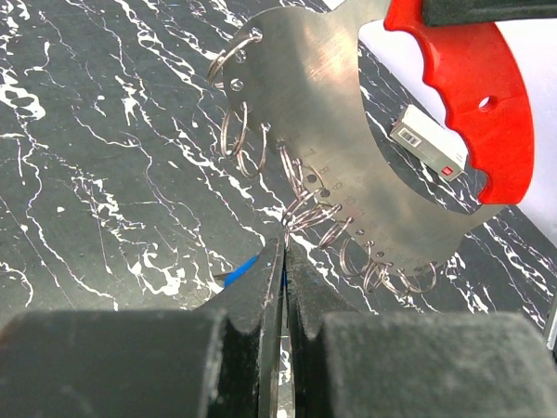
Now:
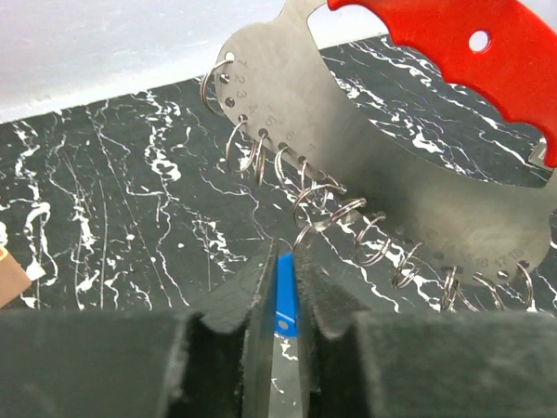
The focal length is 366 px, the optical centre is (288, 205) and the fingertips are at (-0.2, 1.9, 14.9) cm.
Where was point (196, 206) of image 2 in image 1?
[73, 158]
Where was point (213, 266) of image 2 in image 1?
[106, 235]
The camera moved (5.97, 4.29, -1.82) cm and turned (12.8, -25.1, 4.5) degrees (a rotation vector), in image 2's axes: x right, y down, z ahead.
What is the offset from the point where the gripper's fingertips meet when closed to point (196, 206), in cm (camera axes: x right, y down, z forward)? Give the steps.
Match in image 1: (73, 158)
Lens distortion: small
With the camera's turn undone = (73, 158) rotated by (-12.8, 25.1, -4.5) degrees = (255, 251)
Parallax in x = 255 − 196 = 59 px
Pixels from centre = 255 − 288 = -33 px
Depth = (focal length × move right − pixels from centre × move ahead) / parallax = (366 × 5.97 − (-33) × (-1.82)) / 59 = (2185.02 − 60.06) / 59 = 2124.96 / 59 = 36.0 cm
Right of the camera = (x − centre x) × depth / focal length = (196 − 288) × 36.0 / 366 = -9.0 cm
Down from the camera = (y − centre y) × depth / focal length = (206 − 205) × 36.0 / 366 = 0.1 cm
From the fingertips = (right, down, depth) − fingertips = (-9.0, 0.1, 36.0) − (-0.2, 1.9, 14.9) = (-8.8, -1.8, 21.1) cm
Would closing now pinch that exact spot? no
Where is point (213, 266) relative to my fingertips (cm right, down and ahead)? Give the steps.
Match in image 1: (106, 235)
Lens distortion: small
With the camera's turn undone = (106, 235) rotated by (-12.8, 25.1, -4.5) degrees = (282, 321)
Parallax in x = 282 − 213 = 69 px
Pixels from centre = 282 − 288 = -6 px
Depth = (focal length × move right − pixels from centre × move ahead) / parallax = (366 × 5.97 − (-6) × (-1.82)) / 69 = (2185.02 − 10.92) / 69 = 2174.1 / 69 = 31.5 cm
Right of the camera = (x − centre x) × depth / focal length = (213 − 288) × 31.5 / 366 = -6.5 cm
Down from the camera = (y − centre y) × depth / focal length = (266 − 205) × 31.5 / 366 = 5.2 cm
From the fingertips = (right, down, depth) − fingertips = (-6.5, 5.2, 31.5) − (-0.2, 1.9, 14.9) = (-6.3, 3.3, 16.6) cm
Would closing now pinch that exact spot? no
